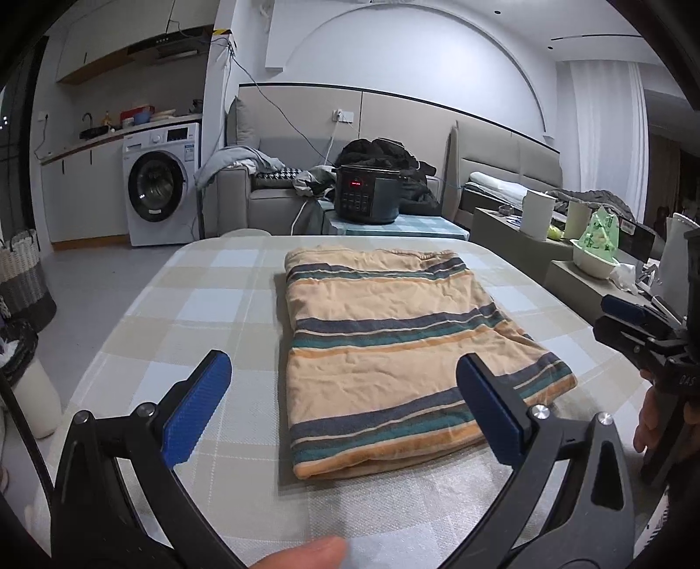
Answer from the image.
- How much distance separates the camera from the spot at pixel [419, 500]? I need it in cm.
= 12.8
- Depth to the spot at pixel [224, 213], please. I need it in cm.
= 154.2
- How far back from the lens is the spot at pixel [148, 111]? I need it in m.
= 1.365
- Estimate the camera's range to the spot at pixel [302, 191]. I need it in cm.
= 154.7
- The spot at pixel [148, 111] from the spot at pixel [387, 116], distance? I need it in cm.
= 210.4
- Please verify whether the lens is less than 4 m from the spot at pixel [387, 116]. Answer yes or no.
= Yes.
